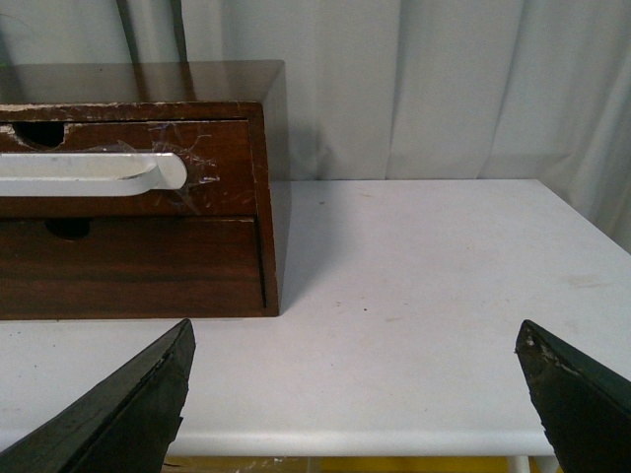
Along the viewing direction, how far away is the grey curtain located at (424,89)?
59.9cm
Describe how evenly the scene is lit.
The lighting is soft and fairly even, with a faint shadow to the right of the wooden furniture.
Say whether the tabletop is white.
Yes, the tabletop is white.
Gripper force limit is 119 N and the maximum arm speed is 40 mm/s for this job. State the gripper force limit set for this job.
The gripper force limit is 119 N.
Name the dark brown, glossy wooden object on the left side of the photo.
It is a small wooden cabinet with drawers.
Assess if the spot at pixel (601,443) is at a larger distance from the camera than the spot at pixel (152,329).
No
